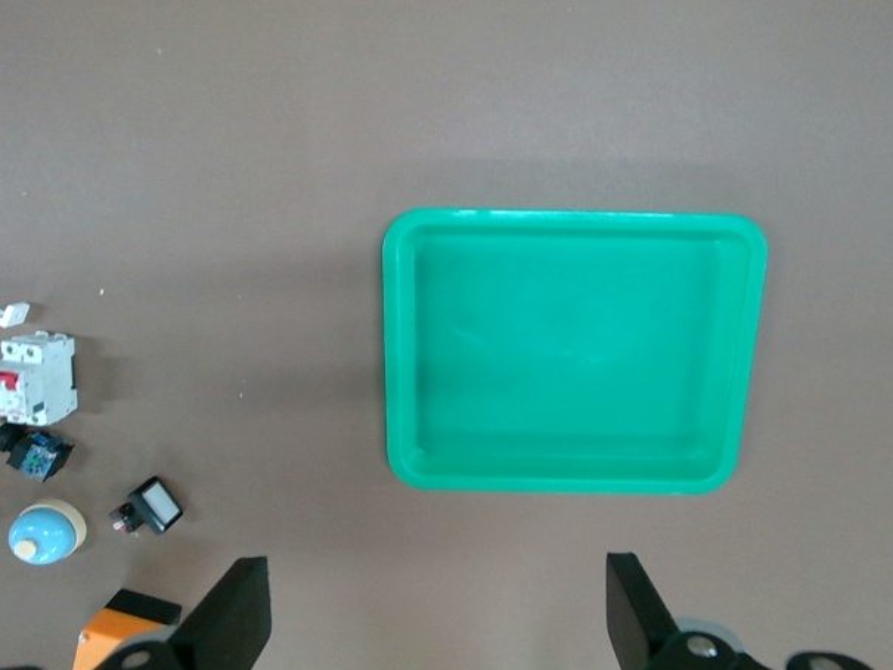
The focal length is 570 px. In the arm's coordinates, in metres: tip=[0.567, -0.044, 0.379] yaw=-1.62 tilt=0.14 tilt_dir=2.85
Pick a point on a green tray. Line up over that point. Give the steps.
Green tray: at (569, 350)
Spot straight below the gripper: (474, 317)
Offset right in the picture ≈ 0.090 m
Offset up in the picture ≈ -0.033 m
Picture right, in the arm's axes = (cos(yaw), sin(yaw)) = (cos(-1.62), sin(-1.62)) = (-0.049, -0.999)
Picture up, in the arm's axes = (-sin(yaw), cos(yaw)) = (0.999, -0.049)
Move = offset right · picture right + offset up · picture up = 0.090 · (-0.049, -0.999) + (-0.033) · (0.999, -0.049) = (-0.037, -0.088) m
Target = tip + move = (0.567, -0.044) + (-0.037, -0.088) = (0.530, -0.132) m
Length of the move = √((-0.037)² + (-0.088)²) = 0.095 m
Lined up before the move (within 0.02 m)? 0.095 ≥ 0.02, so no
